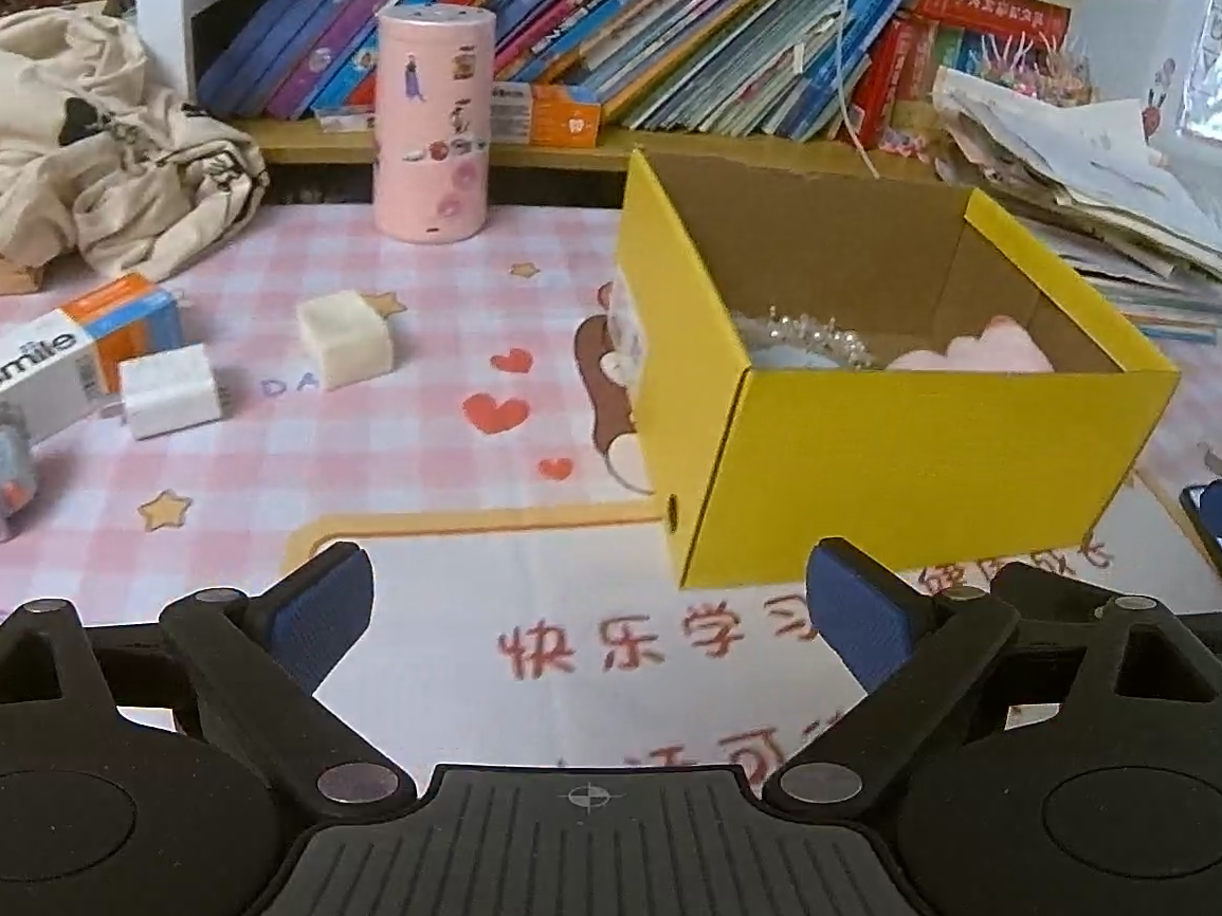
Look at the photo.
Does dragging the toothpaste carton at [52, 368] leftward take it away from the middle of the image? -> yes
If the robot turns its camera a little to the right, does the small cream cube at [346, 340] move toward the middle of the view? -> no
